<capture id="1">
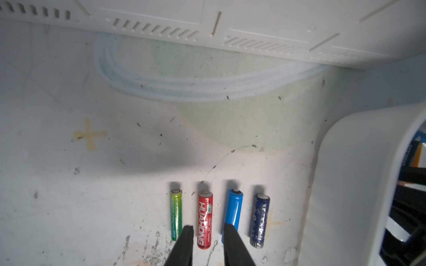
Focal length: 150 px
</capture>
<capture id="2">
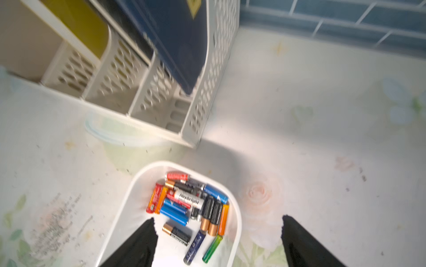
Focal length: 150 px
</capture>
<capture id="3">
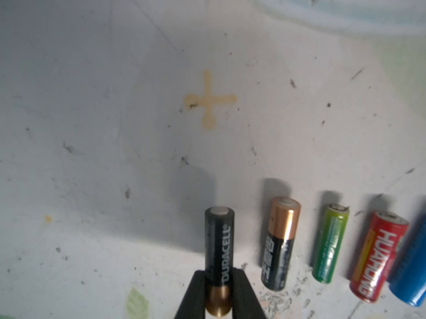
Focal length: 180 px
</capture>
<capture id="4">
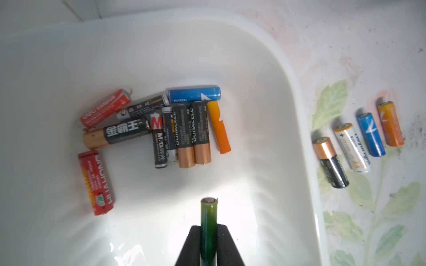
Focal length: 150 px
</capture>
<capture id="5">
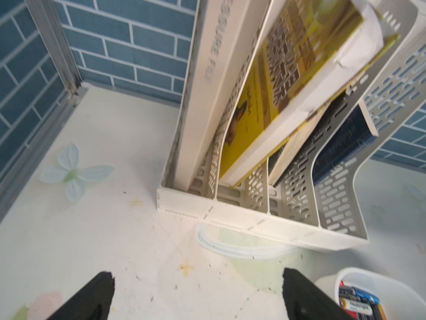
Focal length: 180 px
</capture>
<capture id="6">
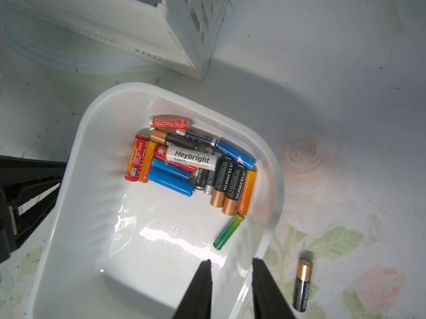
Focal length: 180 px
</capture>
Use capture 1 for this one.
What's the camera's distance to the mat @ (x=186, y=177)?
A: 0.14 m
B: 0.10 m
A
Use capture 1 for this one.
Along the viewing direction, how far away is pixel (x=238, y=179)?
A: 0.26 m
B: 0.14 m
B
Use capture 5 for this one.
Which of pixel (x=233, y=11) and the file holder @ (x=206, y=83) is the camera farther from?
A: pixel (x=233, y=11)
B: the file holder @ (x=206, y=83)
B
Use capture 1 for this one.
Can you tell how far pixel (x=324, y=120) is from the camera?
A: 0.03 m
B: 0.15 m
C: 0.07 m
B
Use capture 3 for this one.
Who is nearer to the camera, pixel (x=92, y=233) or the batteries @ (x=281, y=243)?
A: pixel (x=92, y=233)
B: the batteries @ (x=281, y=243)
B
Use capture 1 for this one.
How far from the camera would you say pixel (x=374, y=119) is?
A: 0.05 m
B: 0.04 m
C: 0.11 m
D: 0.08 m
C
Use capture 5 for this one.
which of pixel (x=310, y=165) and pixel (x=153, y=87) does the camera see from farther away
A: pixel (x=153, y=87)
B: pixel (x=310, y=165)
A
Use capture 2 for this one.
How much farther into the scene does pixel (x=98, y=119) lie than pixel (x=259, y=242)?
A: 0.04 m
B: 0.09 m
B
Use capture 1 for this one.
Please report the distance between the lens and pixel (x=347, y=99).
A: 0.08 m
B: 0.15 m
B
